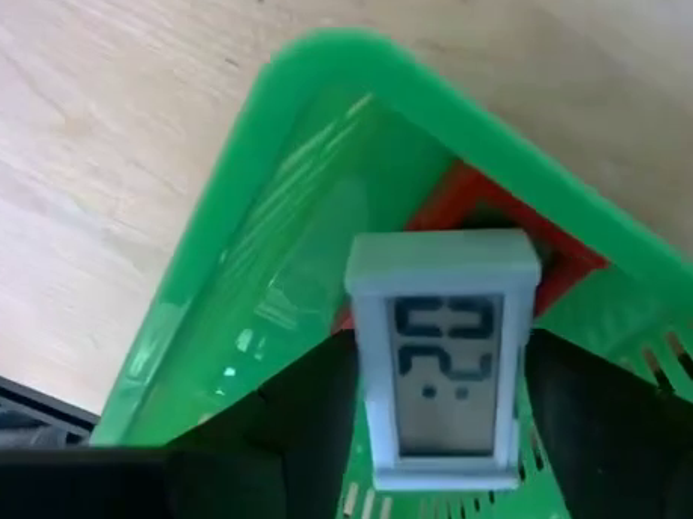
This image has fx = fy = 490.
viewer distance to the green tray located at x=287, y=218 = 12.9 centimeters
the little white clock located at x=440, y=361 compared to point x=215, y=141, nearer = the little white clock located at x=440, y=361
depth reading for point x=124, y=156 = 12.9 centimeters
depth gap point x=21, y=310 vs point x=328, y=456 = 9.7 centimeters
